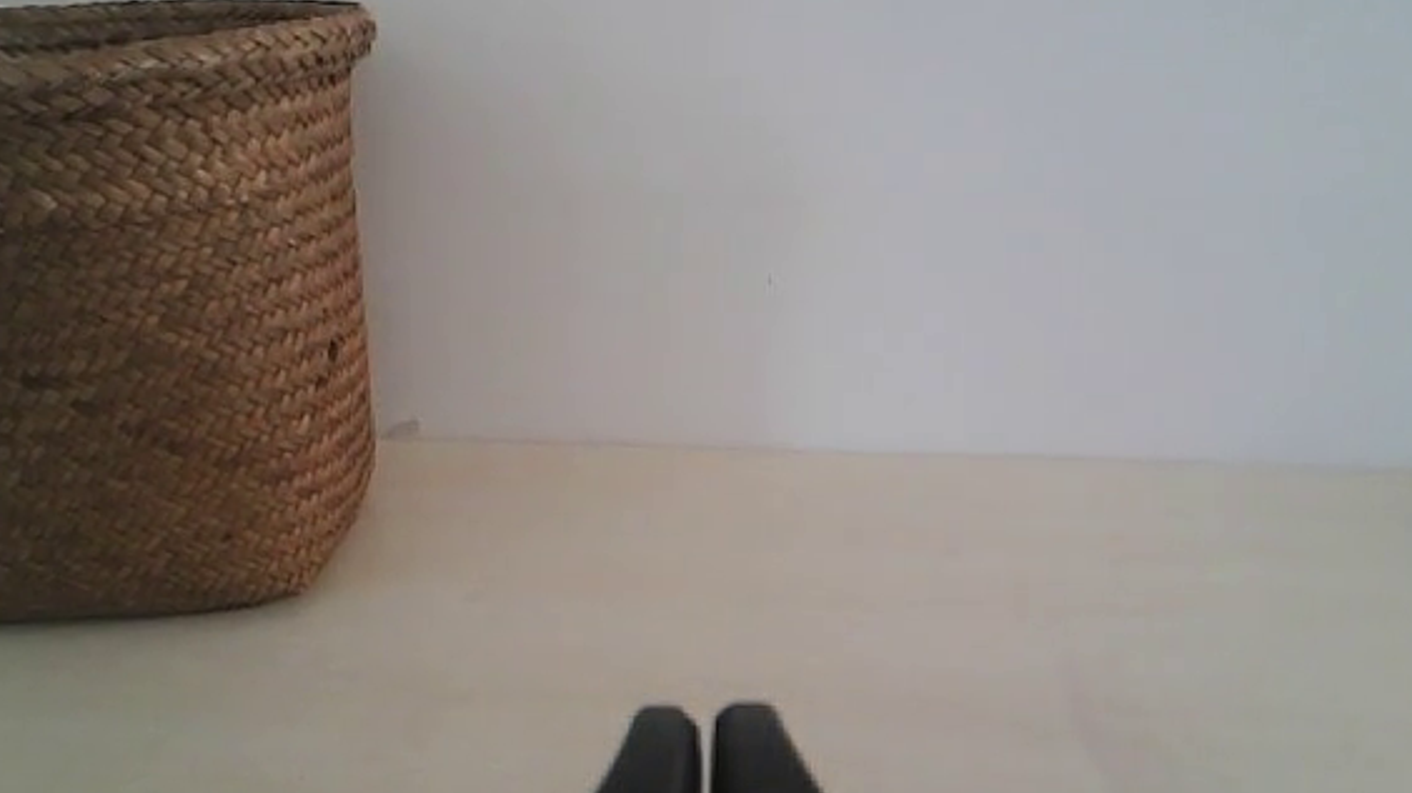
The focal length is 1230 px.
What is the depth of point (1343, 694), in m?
0.494
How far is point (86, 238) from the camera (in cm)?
45.2
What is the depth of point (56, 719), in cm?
47.5
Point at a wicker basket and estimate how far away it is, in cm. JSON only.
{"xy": [138, 316], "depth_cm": 47.3}
